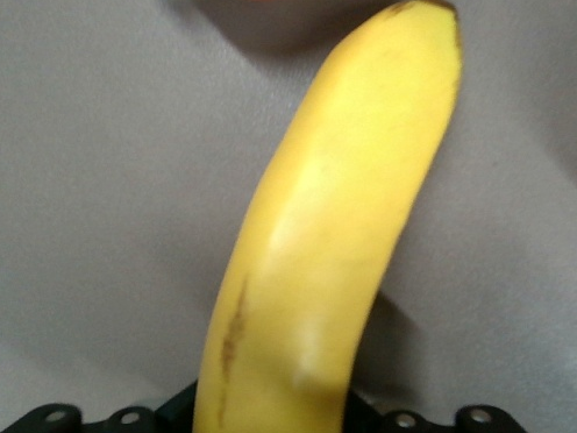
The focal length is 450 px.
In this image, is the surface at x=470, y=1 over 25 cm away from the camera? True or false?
false
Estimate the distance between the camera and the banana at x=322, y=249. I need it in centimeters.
From the viewpoint of this photo, the banana at x=322, y=249 is 10.1 cm away.
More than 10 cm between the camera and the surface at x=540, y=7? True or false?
true
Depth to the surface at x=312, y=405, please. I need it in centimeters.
In camera coordinates, the surface at x=312, y=405 has a depth of 10.2 cm.
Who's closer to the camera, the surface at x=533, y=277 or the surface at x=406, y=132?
Between the surface at x=533, y=277 and the surface at x=406, y=132, the one that comes first in depth is the surface at x=406, y=132.
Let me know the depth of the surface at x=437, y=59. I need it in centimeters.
From where the picture was taken, the surface at x=437, y=59 is about 10.7 cm away.
